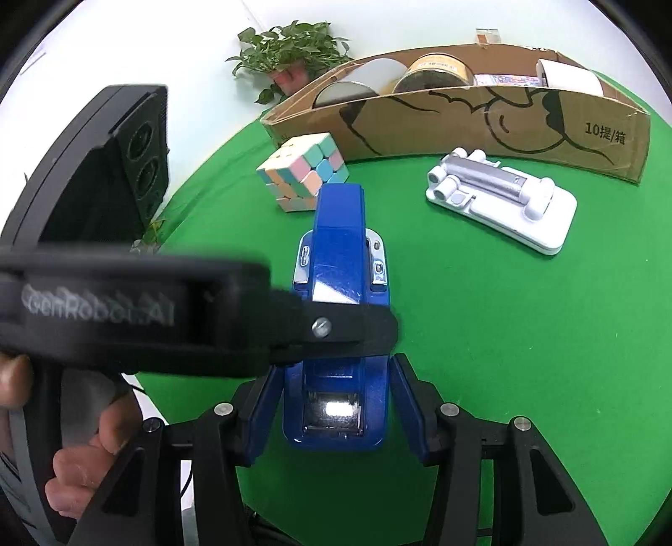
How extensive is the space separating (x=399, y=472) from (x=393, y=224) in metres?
0.149

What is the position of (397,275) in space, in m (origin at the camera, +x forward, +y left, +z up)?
(0.147, -0.035, 0.008)

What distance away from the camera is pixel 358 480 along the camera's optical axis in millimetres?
98

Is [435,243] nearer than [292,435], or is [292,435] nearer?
[292,435]

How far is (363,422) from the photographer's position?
10.0 cm

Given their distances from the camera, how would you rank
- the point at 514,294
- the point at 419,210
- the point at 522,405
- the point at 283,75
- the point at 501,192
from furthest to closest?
the point at 283,75 → the point at 419,210 → the point at 501,192 → the point at 514,294 → the point at 522,405

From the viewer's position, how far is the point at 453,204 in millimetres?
151

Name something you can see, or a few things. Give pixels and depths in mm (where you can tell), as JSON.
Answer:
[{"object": "round green table", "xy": [504, 336], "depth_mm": 102}, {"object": "blue stapler", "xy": [336, 269], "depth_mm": 111}, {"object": "potted plant", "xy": [290, 55]}, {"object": "cardboard box", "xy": [483, 122], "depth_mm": 138}]

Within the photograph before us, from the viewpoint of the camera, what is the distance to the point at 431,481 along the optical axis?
8.6 cm

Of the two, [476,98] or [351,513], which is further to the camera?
[476,98]

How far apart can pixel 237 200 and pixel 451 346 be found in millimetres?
317

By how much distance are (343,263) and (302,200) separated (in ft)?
0.416

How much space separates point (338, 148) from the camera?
0.741 ft

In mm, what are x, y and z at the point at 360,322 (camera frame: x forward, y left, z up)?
(76, -7, -10)

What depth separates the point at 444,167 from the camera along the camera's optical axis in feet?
0.529

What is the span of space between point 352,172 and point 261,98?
960mm

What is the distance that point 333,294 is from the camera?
0.347 feet

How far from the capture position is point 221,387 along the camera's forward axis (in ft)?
0.556
